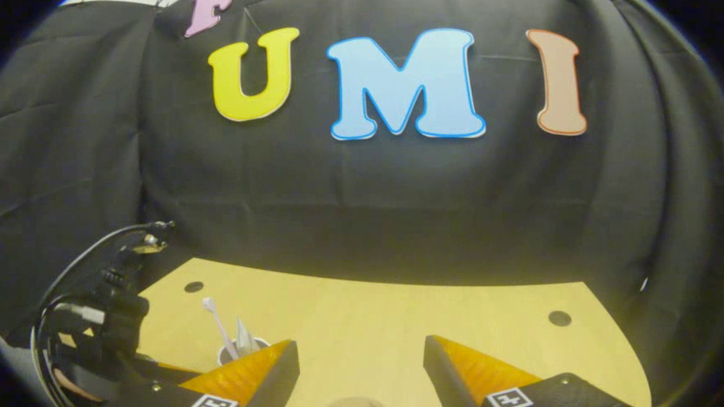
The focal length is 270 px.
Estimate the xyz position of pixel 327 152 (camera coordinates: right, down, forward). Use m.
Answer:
(-0.090, -0.150, 0.676)

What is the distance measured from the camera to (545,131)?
1.727 feet

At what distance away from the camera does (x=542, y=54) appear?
0.47 metres

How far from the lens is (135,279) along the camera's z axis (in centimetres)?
61.2

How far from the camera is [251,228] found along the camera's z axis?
77.1cm

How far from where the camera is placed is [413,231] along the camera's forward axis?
670 millimetres

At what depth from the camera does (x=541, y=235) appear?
1.932ft

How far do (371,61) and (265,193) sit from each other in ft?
1.66

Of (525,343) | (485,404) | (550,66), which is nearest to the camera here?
(485,404)

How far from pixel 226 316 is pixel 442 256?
54.6 cm

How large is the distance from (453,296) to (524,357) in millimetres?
227

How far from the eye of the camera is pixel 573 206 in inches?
21.61

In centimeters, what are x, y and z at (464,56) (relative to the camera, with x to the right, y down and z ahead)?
(25.3, -41.9, 53.4)

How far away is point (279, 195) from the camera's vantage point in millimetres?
729

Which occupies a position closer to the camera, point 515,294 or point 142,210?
point 515,294

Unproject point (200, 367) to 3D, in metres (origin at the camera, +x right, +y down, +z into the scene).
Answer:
(-0.267, 0.301, 0.299)

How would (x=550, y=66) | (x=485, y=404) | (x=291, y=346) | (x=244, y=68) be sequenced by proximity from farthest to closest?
(x=244, y=68) → (x=550, y=66) → (x=291, y=346) → (x=485, y=404)

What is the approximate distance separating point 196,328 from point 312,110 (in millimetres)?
642

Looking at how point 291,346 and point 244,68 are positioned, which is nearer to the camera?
point 291,346

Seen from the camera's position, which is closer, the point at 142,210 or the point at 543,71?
the point at 543,71

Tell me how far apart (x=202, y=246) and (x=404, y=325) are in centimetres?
74.7

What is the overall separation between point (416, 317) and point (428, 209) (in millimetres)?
304

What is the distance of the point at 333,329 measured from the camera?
43.1 centimetres
